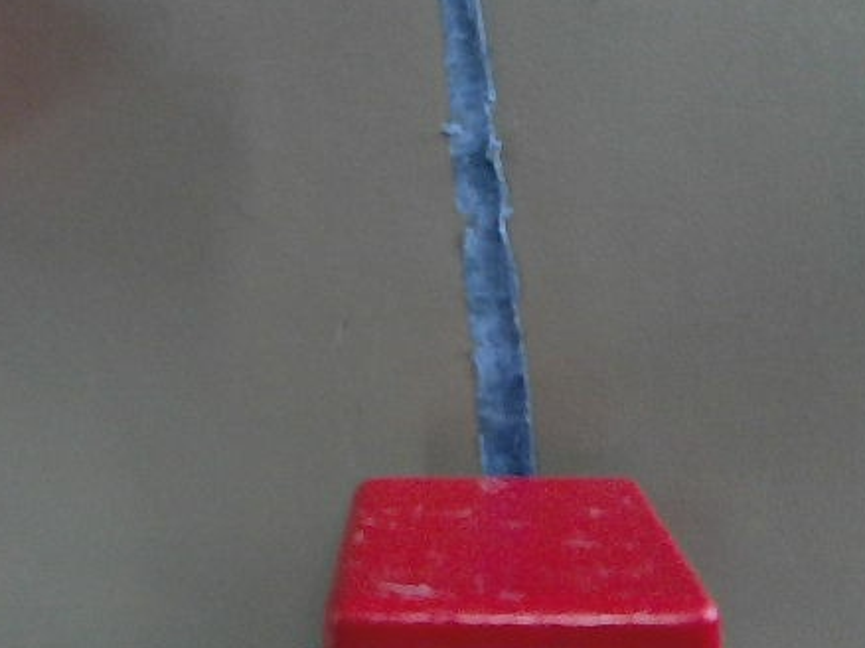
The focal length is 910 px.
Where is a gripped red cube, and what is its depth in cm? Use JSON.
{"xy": [518, 579], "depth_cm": 11.1}
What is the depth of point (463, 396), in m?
0.171
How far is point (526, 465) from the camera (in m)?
0.171
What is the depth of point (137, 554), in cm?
17.9
